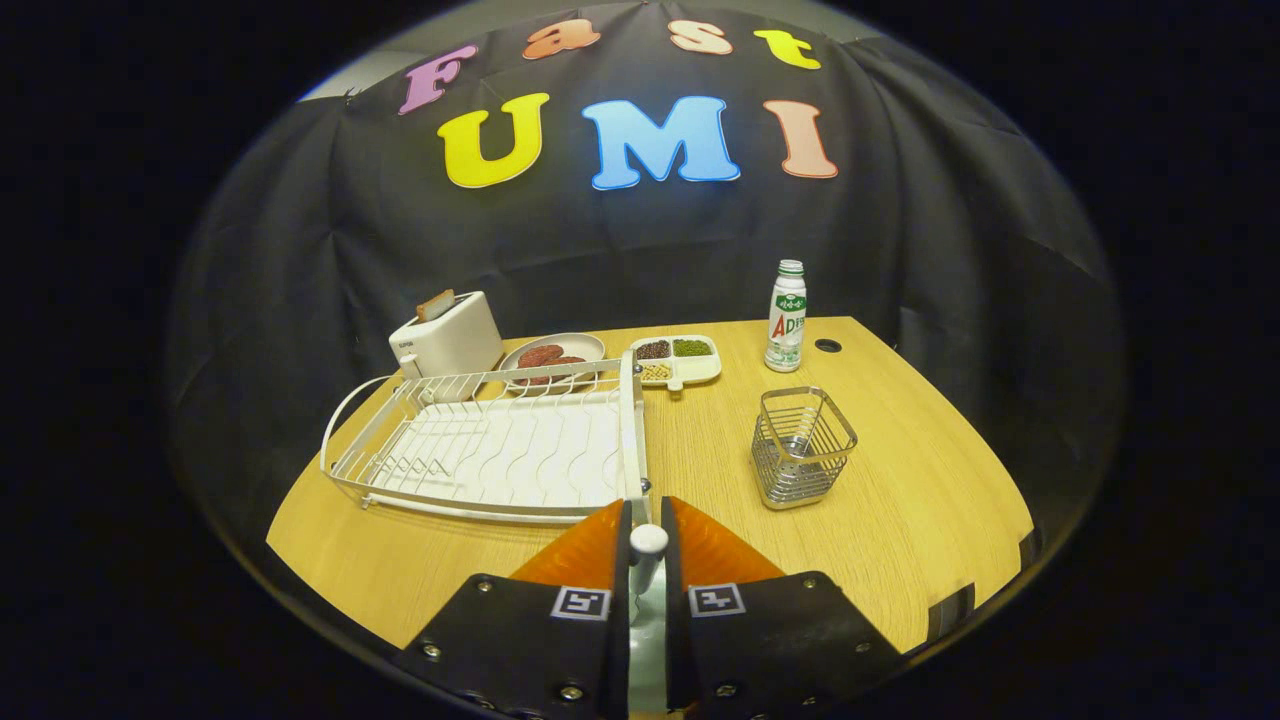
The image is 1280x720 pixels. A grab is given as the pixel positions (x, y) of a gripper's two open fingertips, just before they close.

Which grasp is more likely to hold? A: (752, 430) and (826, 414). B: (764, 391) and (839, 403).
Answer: A

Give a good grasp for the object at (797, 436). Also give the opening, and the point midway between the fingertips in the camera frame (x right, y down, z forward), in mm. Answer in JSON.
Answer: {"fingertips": [[752, 423], [832, 420]], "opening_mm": 88, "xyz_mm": [147, 57, 305]}

